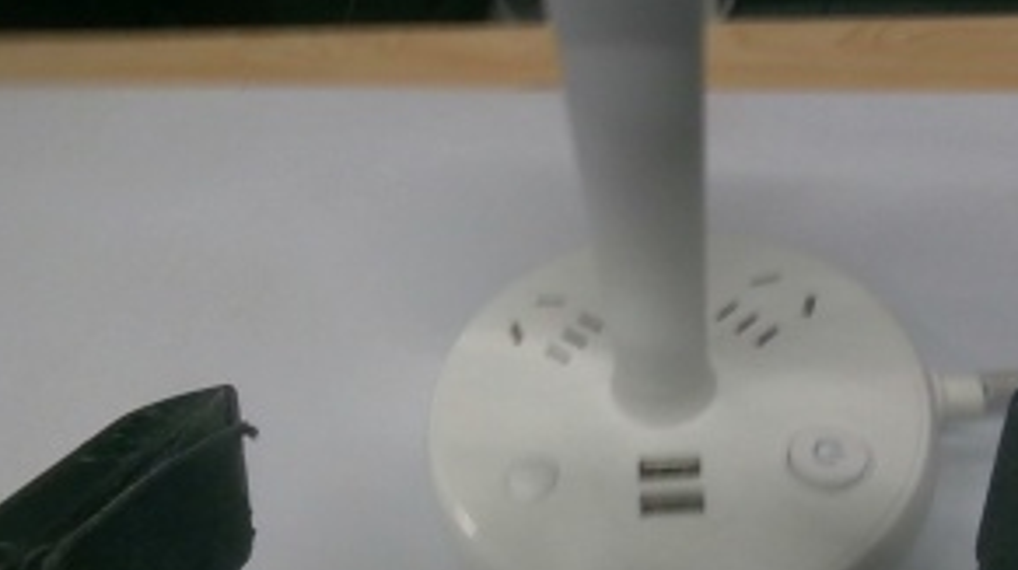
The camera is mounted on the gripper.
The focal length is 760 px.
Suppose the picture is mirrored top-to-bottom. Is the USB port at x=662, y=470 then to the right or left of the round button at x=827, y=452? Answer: left
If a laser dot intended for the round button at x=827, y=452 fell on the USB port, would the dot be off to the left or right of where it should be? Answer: left
